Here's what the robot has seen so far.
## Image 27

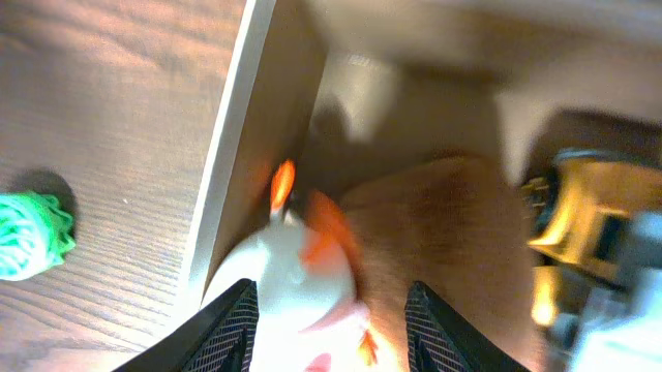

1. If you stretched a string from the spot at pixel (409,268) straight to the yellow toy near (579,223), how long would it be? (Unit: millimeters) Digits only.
73
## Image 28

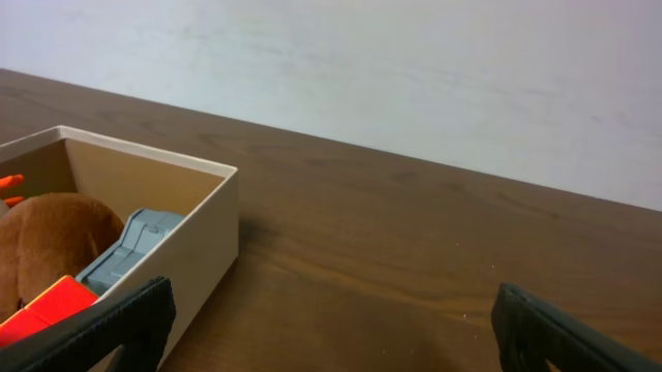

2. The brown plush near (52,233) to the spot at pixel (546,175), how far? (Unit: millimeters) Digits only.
667
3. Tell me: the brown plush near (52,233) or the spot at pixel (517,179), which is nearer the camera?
brown plush near (52,233)
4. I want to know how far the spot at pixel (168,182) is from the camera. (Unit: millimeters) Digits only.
303
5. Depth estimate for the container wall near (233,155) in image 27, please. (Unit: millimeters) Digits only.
91
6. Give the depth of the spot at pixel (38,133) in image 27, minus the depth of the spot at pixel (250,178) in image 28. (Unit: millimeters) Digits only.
-260
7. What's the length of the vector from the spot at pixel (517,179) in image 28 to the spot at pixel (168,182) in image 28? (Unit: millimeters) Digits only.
560
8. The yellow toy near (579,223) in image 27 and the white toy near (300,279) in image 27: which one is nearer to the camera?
white toy
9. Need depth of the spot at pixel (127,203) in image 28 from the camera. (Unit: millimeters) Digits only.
328
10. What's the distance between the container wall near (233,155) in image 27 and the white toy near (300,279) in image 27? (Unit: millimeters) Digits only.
46
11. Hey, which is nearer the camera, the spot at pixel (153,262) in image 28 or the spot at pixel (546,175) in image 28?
spot at pixel (153,262) in image 28
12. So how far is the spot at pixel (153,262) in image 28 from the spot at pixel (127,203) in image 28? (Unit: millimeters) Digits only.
162
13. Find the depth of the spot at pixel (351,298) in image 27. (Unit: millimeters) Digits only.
112
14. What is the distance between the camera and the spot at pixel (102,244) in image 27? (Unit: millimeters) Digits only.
214
